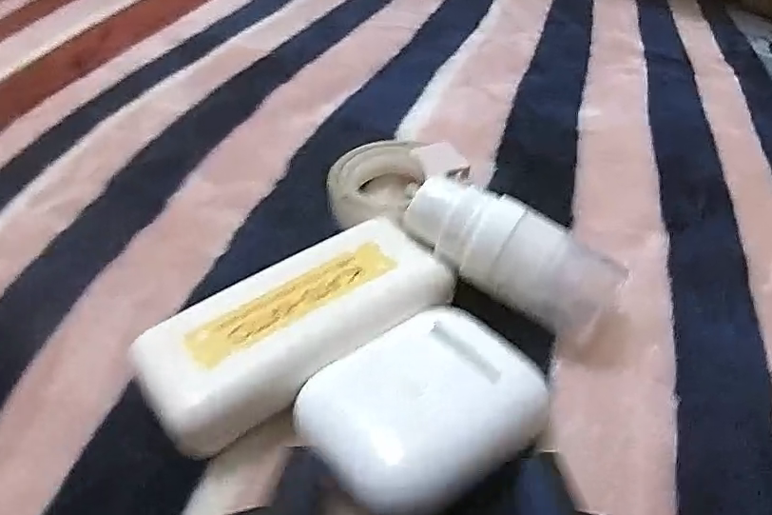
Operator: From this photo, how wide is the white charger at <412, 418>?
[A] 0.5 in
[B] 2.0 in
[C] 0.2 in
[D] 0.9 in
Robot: B
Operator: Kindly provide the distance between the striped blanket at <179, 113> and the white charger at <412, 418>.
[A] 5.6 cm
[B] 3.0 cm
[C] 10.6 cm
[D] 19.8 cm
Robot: D
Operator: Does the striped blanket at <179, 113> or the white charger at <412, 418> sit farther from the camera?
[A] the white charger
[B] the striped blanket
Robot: B
